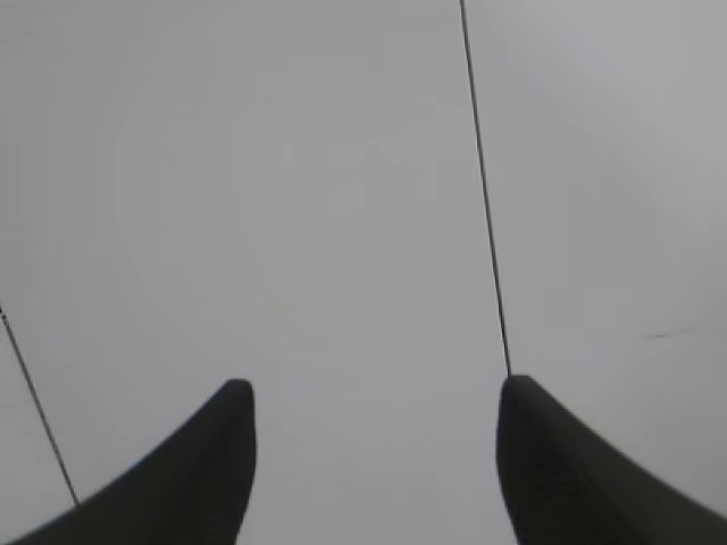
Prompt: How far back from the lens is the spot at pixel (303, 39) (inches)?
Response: 17.0 in

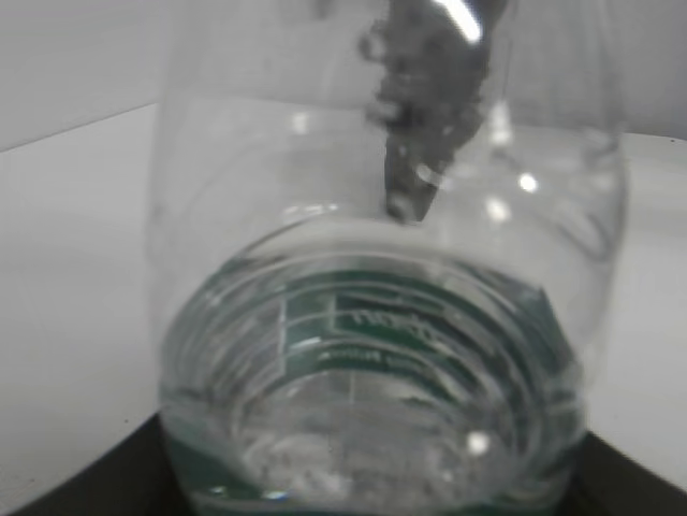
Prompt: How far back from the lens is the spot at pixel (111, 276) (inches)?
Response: 10.0 in

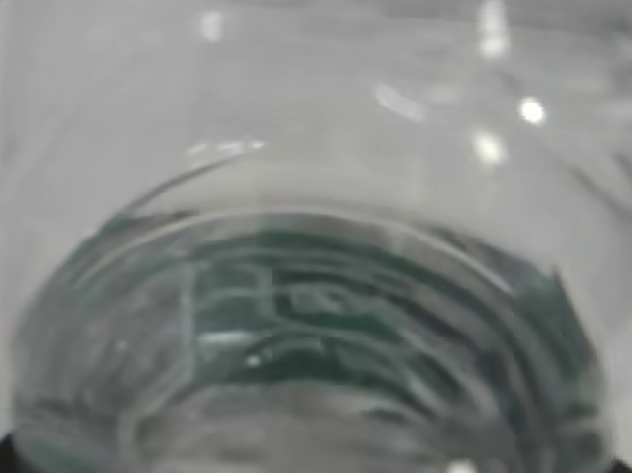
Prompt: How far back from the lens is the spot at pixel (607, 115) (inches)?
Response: 15.5 in

